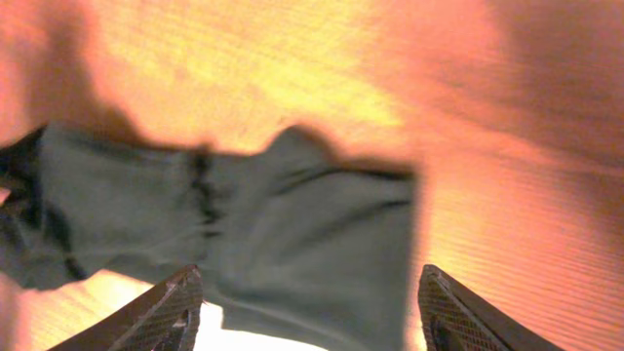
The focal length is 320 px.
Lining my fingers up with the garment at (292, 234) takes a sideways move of 16mm left.
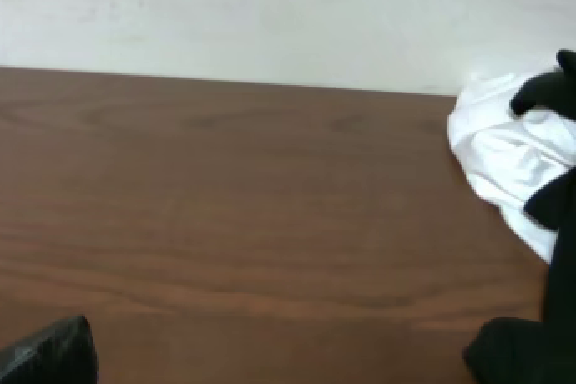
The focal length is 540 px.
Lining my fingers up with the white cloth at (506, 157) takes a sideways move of 123mm right.
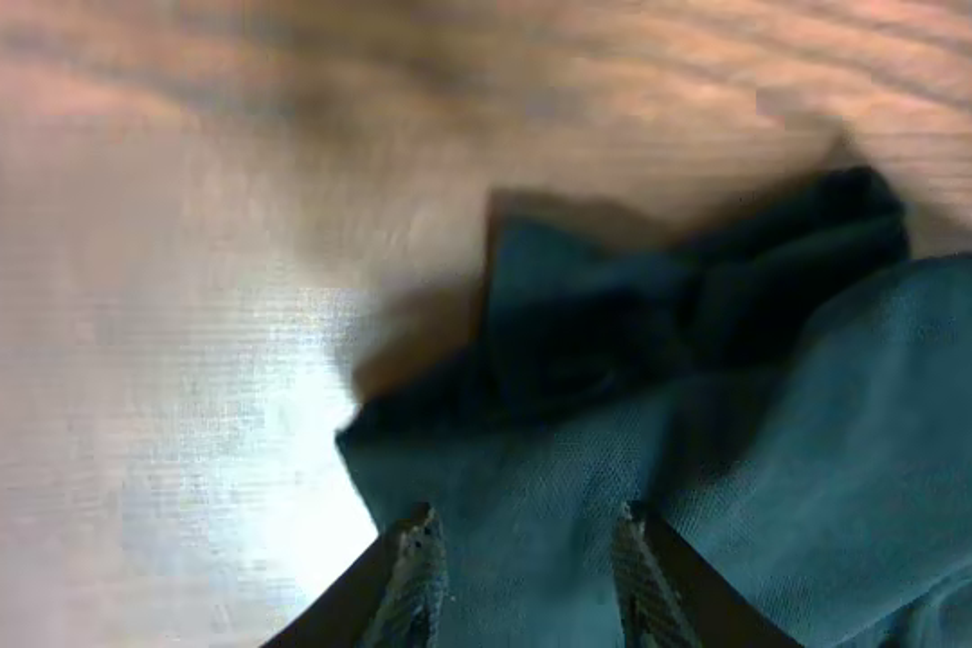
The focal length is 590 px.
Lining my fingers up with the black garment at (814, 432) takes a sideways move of 81mm right.
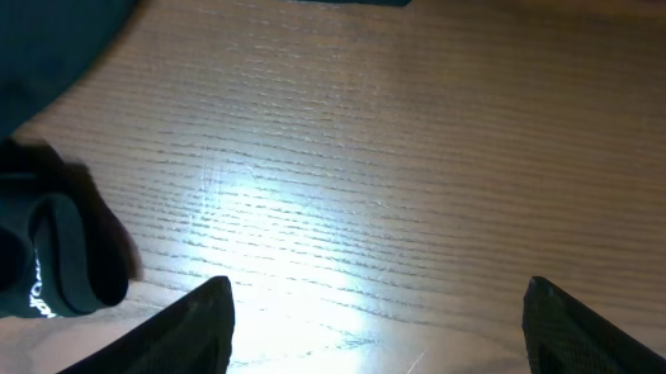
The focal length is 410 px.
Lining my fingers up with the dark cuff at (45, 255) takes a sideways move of 161mm left.
